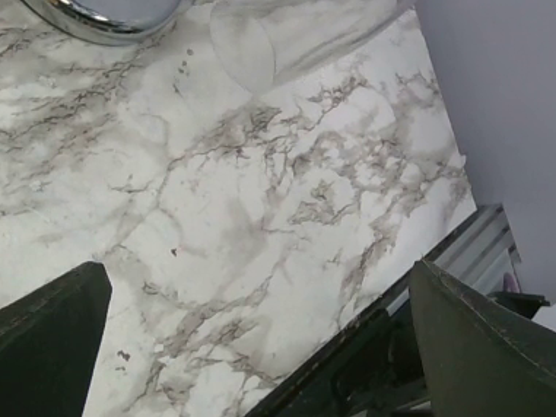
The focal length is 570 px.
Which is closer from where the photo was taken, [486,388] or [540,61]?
[486,388]

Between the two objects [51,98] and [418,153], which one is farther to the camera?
[418,153]

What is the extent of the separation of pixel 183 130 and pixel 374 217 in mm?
240

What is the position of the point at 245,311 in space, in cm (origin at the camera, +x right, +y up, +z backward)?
(-2.5, -8.1, -45.3)

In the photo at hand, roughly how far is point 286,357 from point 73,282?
0.368 metres

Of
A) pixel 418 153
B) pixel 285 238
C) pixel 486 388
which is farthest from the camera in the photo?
pixel 418 153

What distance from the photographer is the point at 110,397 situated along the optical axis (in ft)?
1.197

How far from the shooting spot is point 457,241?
0.698 m

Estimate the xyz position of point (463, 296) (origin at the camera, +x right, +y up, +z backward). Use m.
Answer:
(0.037, -0.018, -0.114)

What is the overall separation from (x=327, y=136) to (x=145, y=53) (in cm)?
20.1

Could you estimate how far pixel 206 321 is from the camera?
42.4 cm

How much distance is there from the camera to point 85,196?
0.370 metres

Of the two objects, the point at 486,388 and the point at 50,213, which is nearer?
the point at 486,388

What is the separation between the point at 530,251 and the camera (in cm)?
78.0

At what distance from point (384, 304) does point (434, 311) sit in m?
0.465

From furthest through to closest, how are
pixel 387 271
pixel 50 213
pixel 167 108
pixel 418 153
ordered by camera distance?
pixel 418 153, pixel 387 271, pixel 167 108, pixel 50 213

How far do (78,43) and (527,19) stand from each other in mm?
528

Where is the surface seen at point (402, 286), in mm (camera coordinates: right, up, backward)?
(131, -82, -605)

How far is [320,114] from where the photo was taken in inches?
21.50

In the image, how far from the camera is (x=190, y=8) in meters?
0.452

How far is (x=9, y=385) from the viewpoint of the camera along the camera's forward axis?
9.5cm

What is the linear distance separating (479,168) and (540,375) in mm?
747

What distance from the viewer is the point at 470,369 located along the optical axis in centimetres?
10.2
